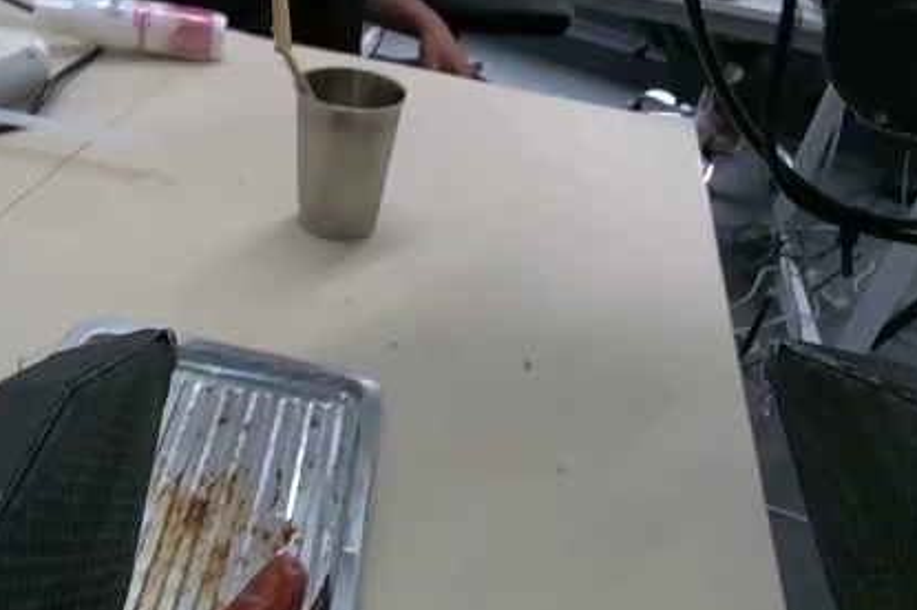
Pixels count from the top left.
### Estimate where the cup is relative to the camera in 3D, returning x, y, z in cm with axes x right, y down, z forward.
[-3.3, -10.2, 45.6]

